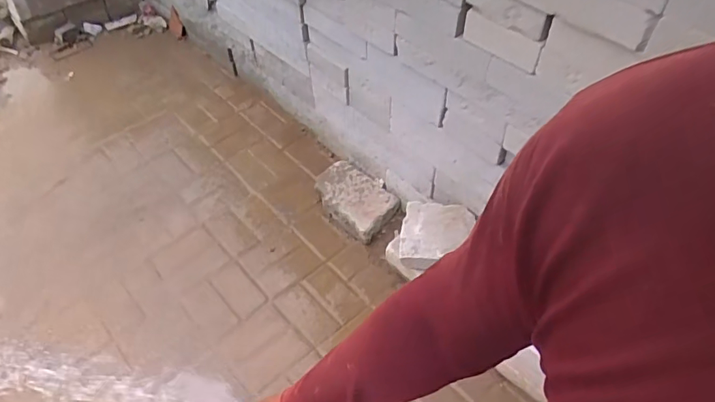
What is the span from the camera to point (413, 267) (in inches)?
57.99

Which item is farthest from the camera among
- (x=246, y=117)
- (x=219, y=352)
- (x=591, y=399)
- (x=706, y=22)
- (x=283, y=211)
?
(x=246, y=117)

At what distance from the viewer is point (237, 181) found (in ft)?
6.393

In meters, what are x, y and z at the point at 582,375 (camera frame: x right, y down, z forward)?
(0.111, 0.086, 0.246)

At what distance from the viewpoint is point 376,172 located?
1.864 m

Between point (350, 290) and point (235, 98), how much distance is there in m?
1.234

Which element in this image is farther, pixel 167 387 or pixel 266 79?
pixel 266 79

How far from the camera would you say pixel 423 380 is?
509 millimetres

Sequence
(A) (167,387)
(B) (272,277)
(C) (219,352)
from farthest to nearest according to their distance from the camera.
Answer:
1. (B) (272,277)
2. (C) (219,352)
3. (A) (167,387)

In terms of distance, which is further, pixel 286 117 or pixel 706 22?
pixel 286 117

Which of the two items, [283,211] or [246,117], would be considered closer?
[283,211]

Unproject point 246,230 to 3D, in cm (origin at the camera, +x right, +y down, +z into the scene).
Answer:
(-40.9, 10.7, 183.4)

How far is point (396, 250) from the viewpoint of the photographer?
154.4cm

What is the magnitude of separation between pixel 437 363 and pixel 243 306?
119.8cm

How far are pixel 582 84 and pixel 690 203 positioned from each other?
98.7cm

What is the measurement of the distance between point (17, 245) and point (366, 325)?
1.712m

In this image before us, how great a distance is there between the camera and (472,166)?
144.6 cm

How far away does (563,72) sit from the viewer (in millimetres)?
1098

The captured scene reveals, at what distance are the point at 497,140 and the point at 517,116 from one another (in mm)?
104

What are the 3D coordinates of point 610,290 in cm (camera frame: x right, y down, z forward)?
(11.8, 4.2, 23.3)

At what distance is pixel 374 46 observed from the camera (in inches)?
60.76

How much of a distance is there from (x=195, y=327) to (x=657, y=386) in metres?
1.521

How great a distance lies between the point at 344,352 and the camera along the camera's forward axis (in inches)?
21.21
